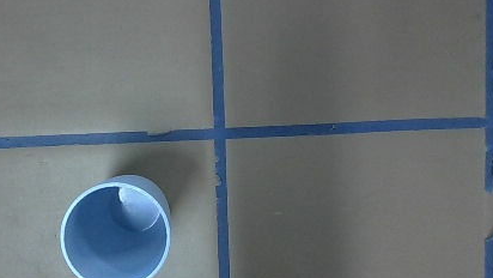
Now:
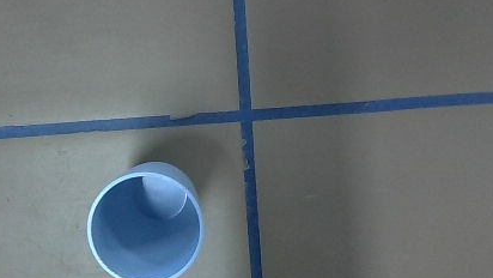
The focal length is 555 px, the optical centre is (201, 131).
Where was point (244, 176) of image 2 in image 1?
[216, 192]
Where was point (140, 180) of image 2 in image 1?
[116, 191]
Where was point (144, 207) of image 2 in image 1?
[118, 219]
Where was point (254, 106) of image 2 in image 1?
[227, 124]
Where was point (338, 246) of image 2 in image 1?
[304, 261]
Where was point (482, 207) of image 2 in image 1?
[442, 228]
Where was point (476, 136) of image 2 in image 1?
[437, 160]
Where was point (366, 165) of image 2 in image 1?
[332, 185]
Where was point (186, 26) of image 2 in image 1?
[164, 48]
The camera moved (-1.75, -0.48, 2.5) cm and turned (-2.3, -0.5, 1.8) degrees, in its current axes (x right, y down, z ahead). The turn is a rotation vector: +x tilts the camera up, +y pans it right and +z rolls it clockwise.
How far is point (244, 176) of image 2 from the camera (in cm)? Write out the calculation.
Same point in image 1: (216, 192)
Lens distortion: small
With the camera's turn undone = (216, 192) rotated by (2.3, 0.5, -1.8) degrees = (222, 169)
Disparity in x = 222 − 244 = -22 px
Pixels from centre = 222 − 201 = 21 px
Depth = (focal length × move right − pixels from centre × move ahead) / disparity = (555 × (-1.75) − 21 × 2.5) / (-22) = (-971.25 − 52.5) / (-22) = -1023.75 / (-22) = 46.5 cm
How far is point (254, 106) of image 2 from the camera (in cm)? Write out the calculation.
Same point in image 1: (227, 124)
Lens distortion: small
With the camera's turn undone = (227, 124) rotated by (2.3, 0.5, -1.8) degrees = (231, 101)
Disparity in x = 231 − 254 = -23 px
Pixels from centre = 231 − 201 = 30 px
Depth = (focal length × move right − pixels from centre × move ahead) / disparity = (555 × (-1.75) − 30 × 2.5) / (-23) = (-971.25 − 75) / (-23) = -1046.25 / (-23) = 45.5 cm
